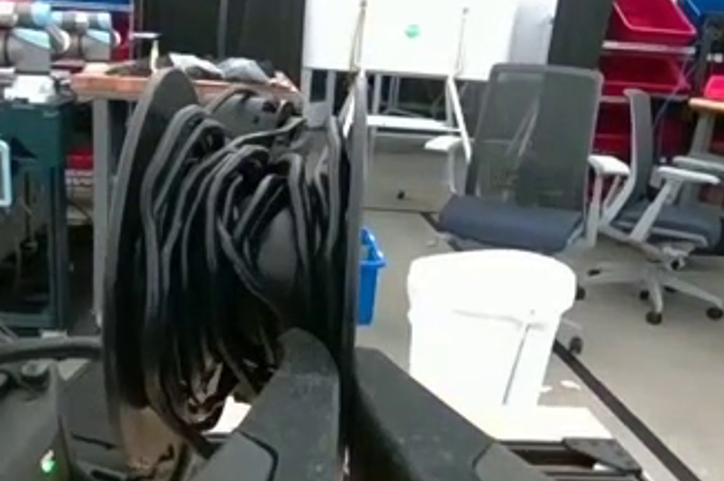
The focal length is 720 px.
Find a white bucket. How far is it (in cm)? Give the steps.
Pixel: (488, 295)
Opposite edges: (412, 335), (556, 331)
Apparent size = sqrt((556 - 412)**2 + (335 - 331)**2) = 144 px
Real size ~ 37.5 cm
Depth = focal length * real size / apparent size = 720 * 37.5 / 144 = 187.5 cm
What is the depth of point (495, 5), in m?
4.72
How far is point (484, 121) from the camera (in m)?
3.17
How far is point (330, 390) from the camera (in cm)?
8.6
